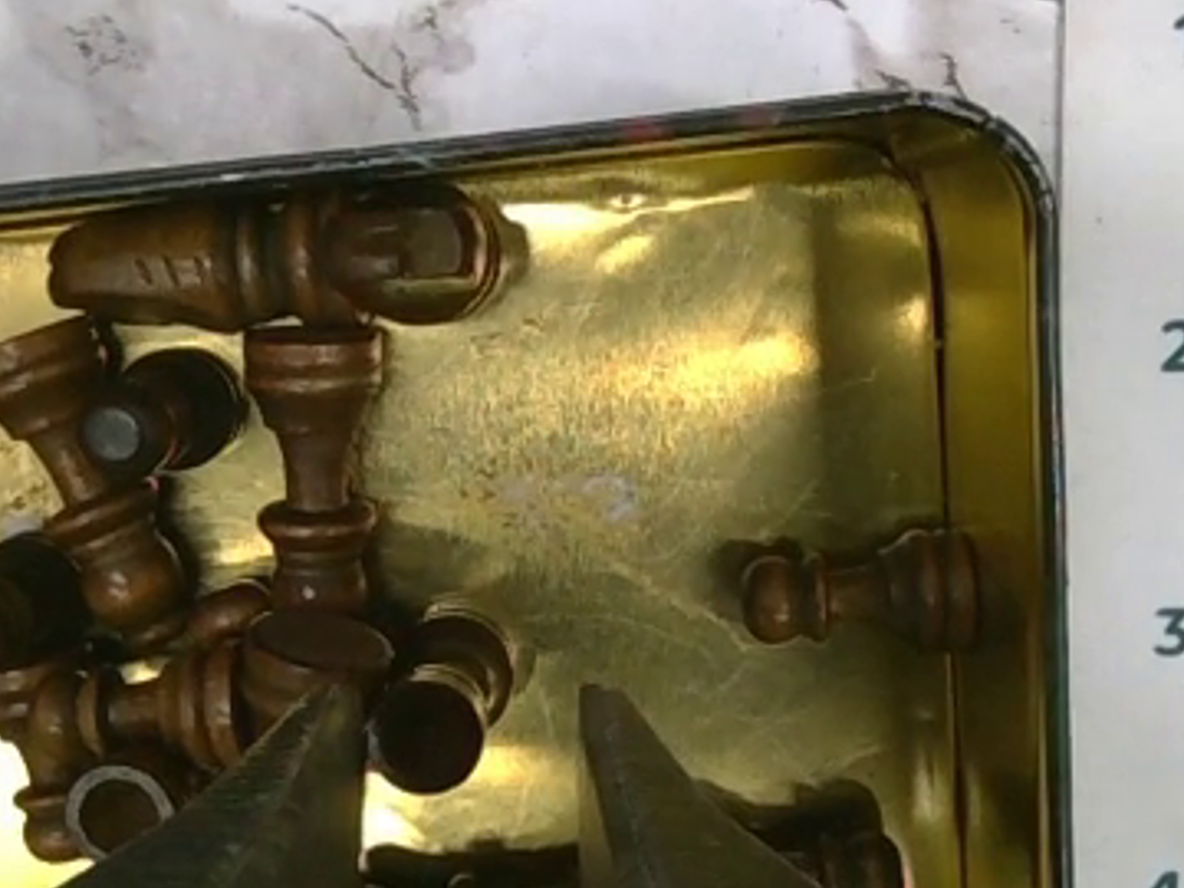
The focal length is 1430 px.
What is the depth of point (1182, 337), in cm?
17.9
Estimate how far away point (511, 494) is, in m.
0.187
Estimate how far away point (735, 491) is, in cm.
18.5
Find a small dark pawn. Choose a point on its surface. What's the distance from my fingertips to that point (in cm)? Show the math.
Where the fingertips would meet: pixel (466, 717), depth ≈ 14.9 cm
Small dark pawn: pixel (169, 412), depth ≈ 16.4 cm
Forward = object depth - fingertip depth = 16.4 - 14.9 = 1.5 cm
Right of the fingertips ≈ -3.5 cm
Down from the fingertips ≈ -3.3 cm
Total distance = √(forward² + right² + down²) = √(1.5² + (-3.5)² + (-3.3)²) = 5.0 cm
